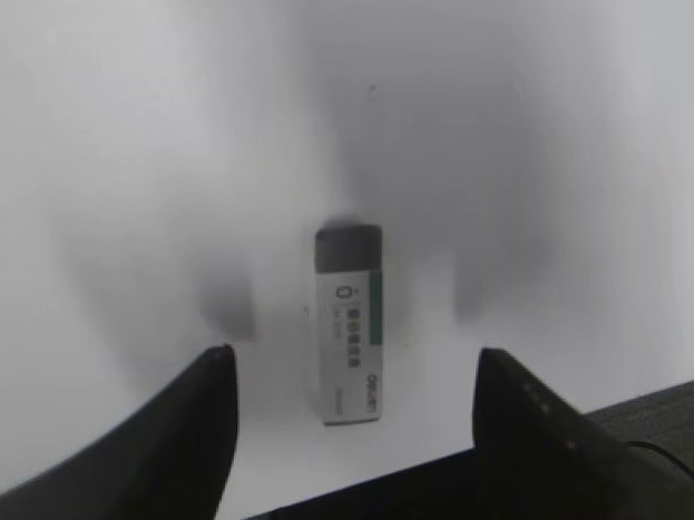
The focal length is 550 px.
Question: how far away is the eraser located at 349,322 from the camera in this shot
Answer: 131 millimeters

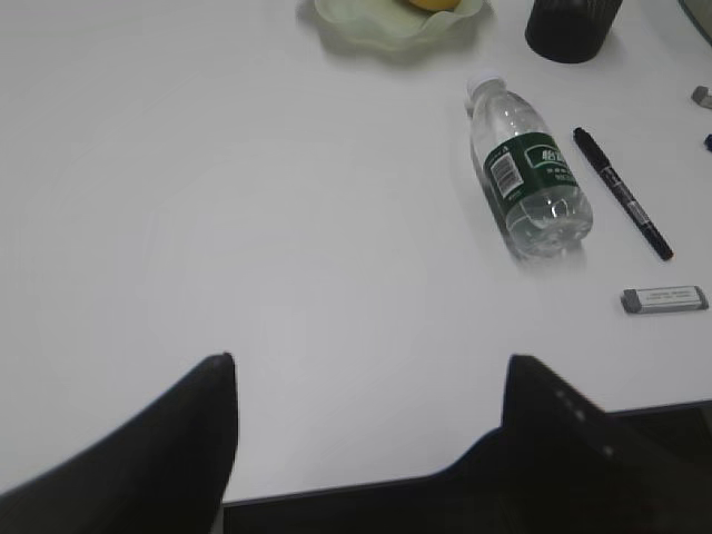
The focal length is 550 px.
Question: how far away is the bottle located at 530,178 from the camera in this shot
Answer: 401 millimeters

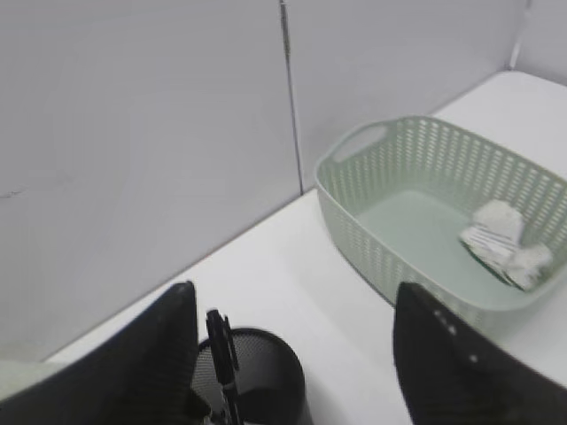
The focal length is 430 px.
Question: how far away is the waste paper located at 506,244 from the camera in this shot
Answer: 391 millimeters

